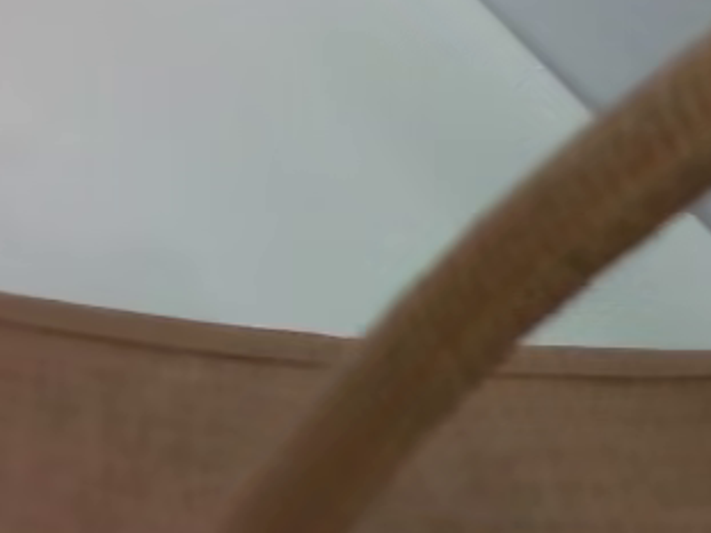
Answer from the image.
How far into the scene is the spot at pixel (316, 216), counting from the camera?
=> The camera is 48.8 cm from the spot at pixel (316, 216).
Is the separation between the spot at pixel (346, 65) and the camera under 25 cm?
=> No.
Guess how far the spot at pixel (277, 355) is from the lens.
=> That's 42.3 cm.
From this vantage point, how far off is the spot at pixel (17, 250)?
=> 44.2 cm, roughly.
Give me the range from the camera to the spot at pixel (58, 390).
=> Close to 39.2 cm.
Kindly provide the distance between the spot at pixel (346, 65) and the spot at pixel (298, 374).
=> About 19.8 cm apart.
